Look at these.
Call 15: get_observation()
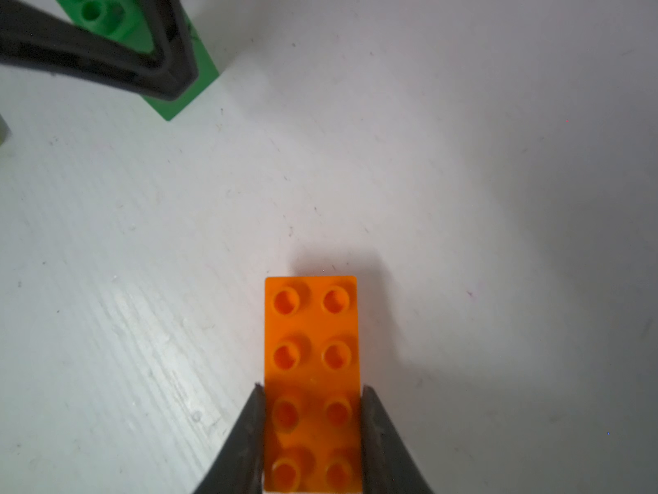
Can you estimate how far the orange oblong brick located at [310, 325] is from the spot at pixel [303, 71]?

10.3 cm

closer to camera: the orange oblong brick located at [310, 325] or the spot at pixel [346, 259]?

The orange oblong brick located at [310, 325]

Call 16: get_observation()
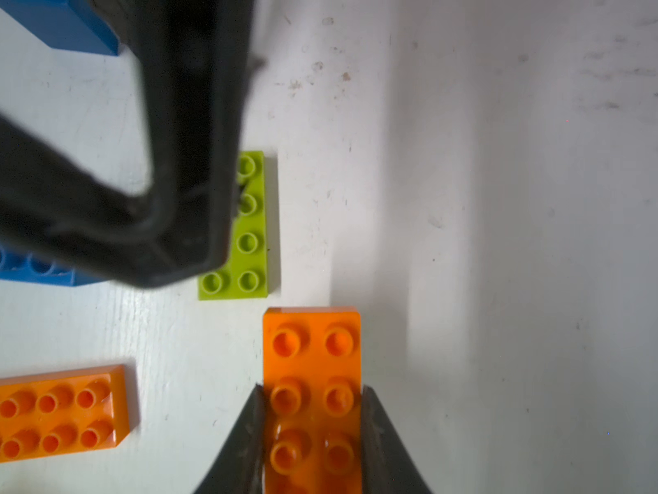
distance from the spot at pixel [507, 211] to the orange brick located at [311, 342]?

11.9 cm

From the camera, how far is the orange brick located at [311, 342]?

8.9 cm

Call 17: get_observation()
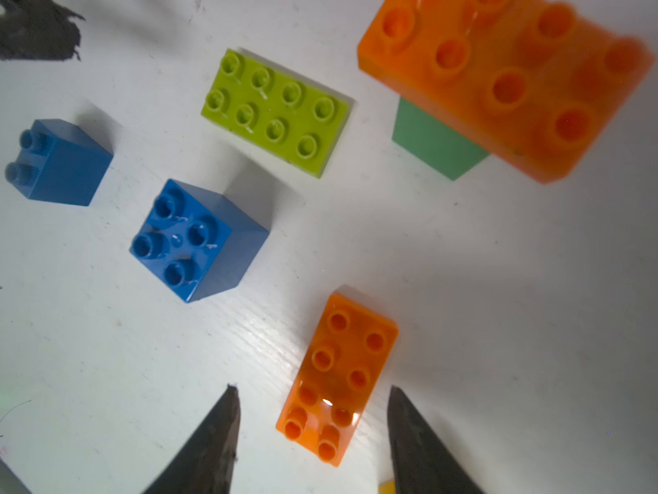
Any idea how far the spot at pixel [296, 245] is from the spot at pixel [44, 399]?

17.4 cm

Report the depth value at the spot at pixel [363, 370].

11.4 cm

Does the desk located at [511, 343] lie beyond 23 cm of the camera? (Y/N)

N

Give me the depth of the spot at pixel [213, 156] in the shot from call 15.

11.8 cm

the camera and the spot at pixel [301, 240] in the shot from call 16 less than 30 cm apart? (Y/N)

Y

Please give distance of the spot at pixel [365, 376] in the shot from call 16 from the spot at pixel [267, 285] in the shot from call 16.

6.2 cm

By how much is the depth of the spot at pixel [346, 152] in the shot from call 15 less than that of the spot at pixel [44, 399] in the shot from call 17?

2.8 cm

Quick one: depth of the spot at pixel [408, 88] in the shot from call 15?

12.5 cm

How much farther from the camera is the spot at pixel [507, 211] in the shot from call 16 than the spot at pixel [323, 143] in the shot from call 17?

2.3 cm

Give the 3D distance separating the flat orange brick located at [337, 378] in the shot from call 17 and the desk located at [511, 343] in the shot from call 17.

7.3 cm

